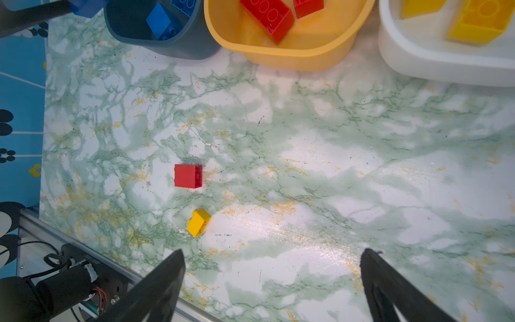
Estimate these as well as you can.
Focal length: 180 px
1. If we only count the gripper's forward direction, how far is the teal container near [194, 44] from the fingertips (m)? Digits only.
0.193
2. To point my fingers straight at the white container near [417, 51], up or down in my image?
up
3. fingertips to the orange-yellow container near [317, 39], full move in tool frame pls
Report lengths in m.
0.056 right, 0.108 up, 0.184 forward
